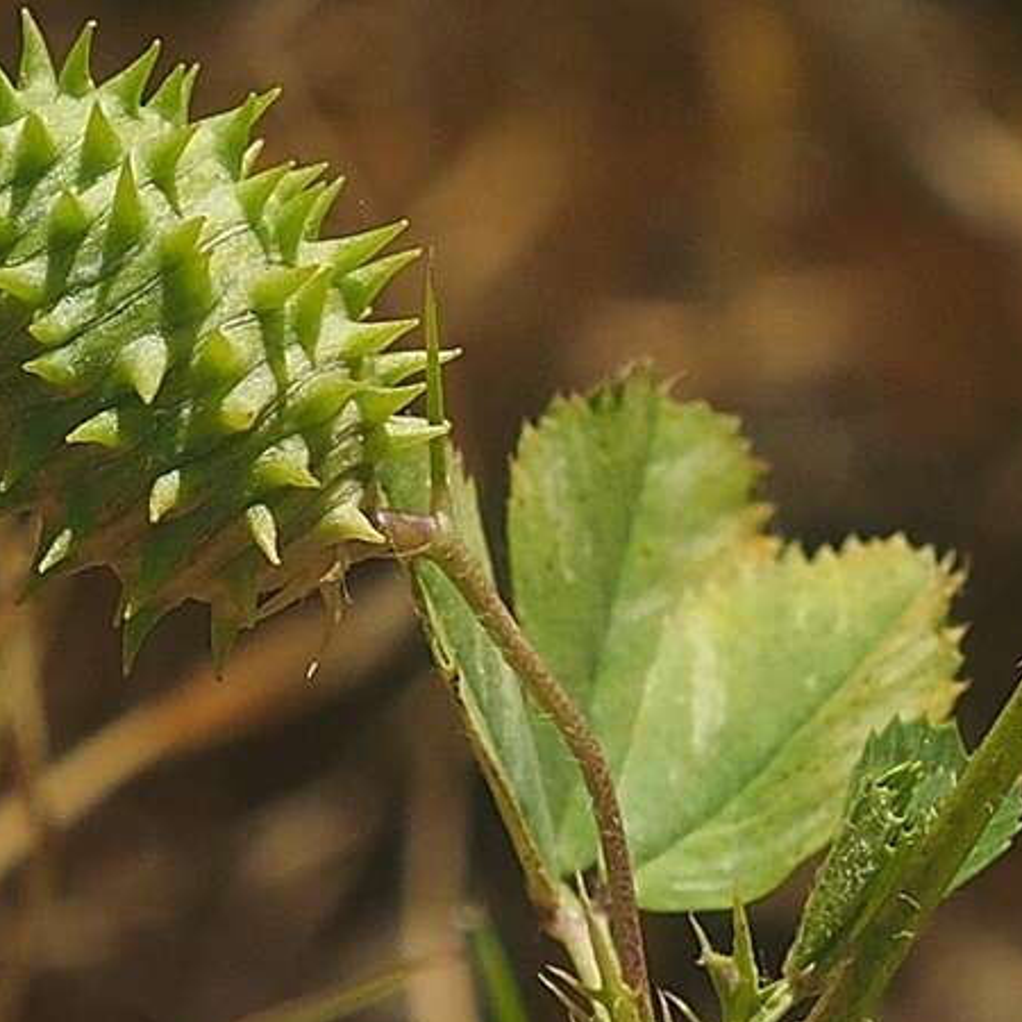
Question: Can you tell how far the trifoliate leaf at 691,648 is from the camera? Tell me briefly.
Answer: Roughly 4.0 in from the viewpoint.

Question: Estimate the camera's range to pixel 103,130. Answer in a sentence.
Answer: It's about 3.3 in away.

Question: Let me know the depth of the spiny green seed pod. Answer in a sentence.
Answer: It's 3.3 in away.

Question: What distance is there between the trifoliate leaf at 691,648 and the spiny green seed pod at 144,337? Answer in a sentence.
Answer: They're about 0.9 in apart.

